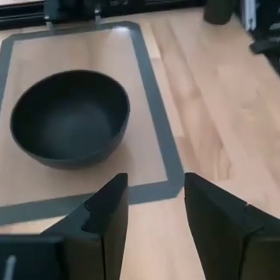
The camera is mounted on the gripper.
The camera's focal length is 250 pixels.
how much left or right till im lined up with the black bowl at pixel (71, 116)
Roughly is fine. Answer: left by 10 centimetres
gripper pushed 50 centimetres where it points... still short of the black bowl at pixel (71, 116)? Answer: no
